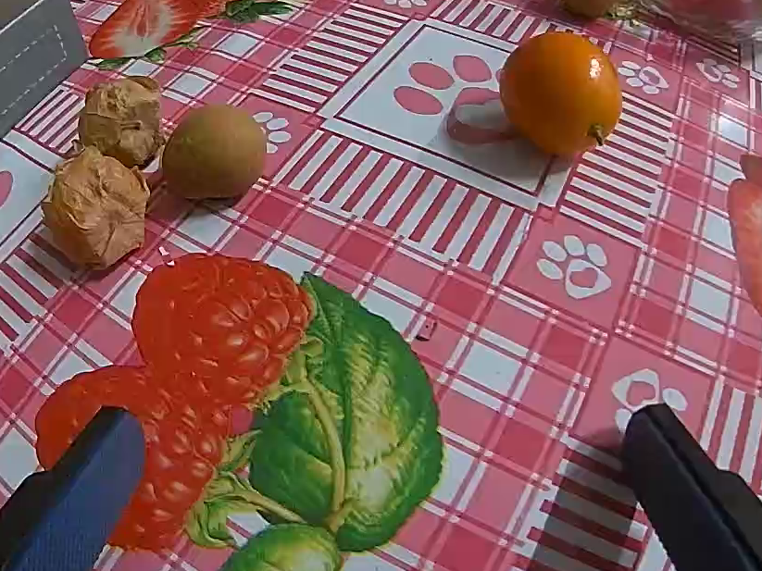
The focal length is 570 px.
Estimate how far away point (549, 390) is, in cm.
11.8
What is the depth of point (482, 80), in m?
0.18
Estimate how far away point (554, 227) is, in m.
0.14
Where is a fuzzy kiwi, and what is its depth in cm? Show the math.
Position in the image: (214, 151)
Edges: (206, 204), (222, 103)
Apparent size = √((222 − 206)² + (204 − 103)²) = 102 px
Physical size ≈ 2.6 cm
Depth = focal length × physical size / apparent size = 570 × 2.6 / 102 = 14.5 cm
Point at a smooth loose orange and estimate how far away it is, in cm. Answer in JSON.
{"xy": [561, 93], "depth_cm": 13.9}
